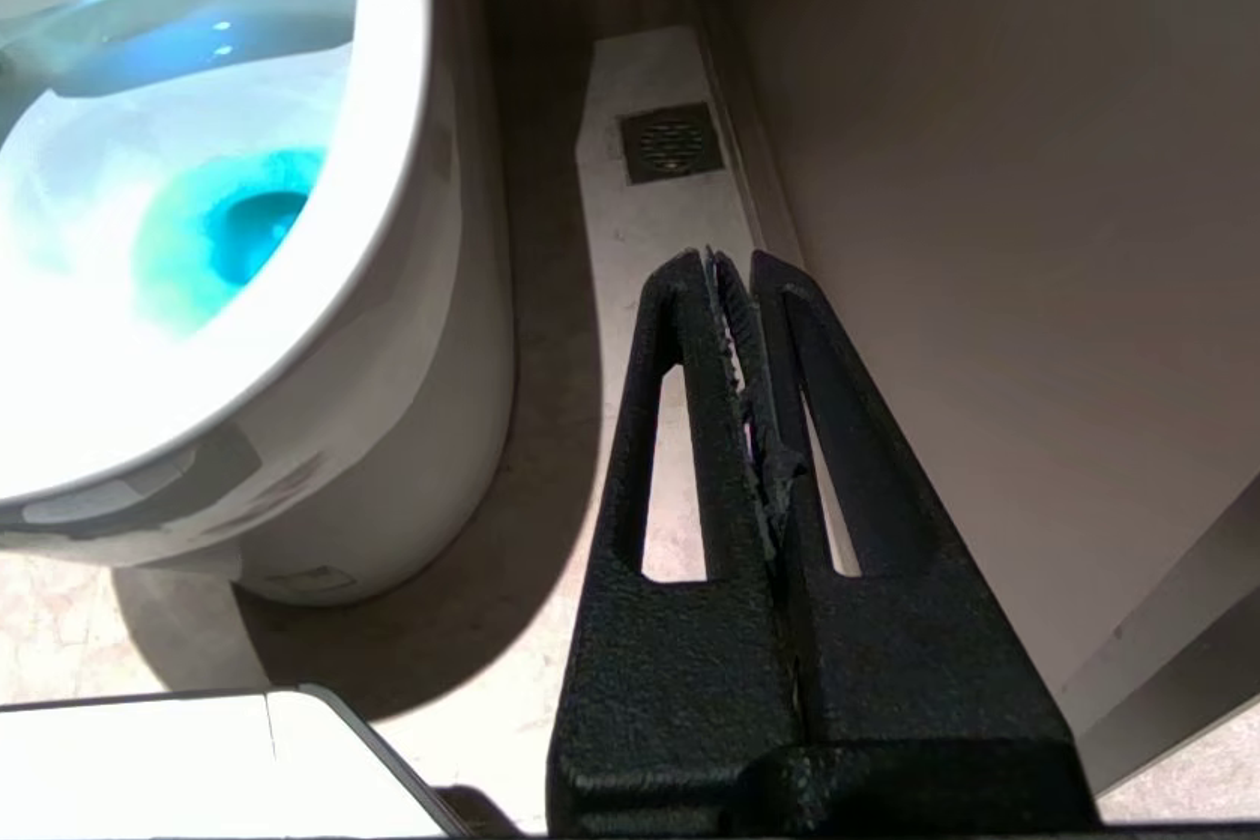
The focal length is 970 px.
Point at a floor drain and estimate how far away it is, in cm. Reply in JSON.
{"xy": [670, 143], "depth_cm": 104.5}
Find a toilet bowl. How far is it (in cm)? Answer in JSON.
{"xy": [108, 313], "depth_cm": 66.3}
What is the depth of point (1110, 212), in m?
0.25
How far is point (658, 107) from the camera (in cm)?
107.5
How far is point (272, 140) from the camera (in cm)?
74.6
